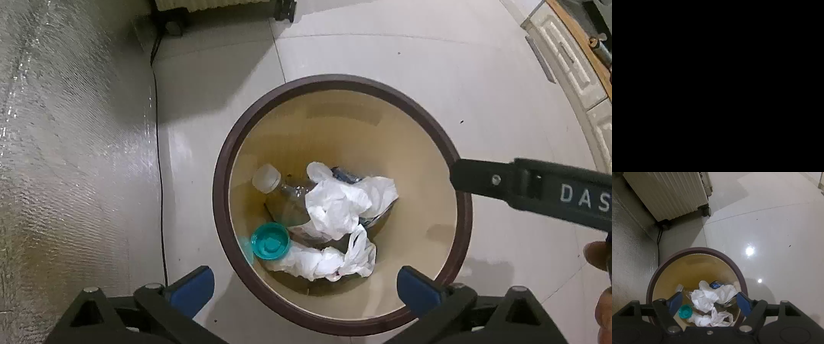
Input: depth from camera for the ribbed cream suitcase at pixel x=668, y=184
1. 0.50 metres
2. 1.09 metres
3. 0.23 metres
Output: 1
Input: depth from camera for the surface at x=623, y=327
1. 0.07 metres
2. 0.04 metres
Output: 2
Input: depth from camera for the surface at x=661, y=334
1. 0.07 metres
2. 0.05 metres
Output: 2
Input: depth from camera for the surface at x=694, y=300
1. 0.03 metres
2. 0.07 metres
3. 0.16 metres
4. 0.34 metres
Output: 4
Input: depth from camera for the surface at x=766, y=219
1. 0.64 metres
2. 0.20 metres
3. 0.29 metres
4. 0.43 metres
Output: 1
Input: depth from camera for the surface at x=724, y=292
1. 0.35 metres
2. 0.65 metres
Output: 1
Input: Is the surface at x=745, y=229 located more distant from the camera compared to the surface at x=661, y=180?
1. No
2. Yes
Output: 2
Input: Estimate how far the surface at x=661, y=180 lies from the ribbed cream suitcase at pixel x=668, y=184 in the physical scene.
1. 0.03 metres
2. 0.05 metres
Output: 2
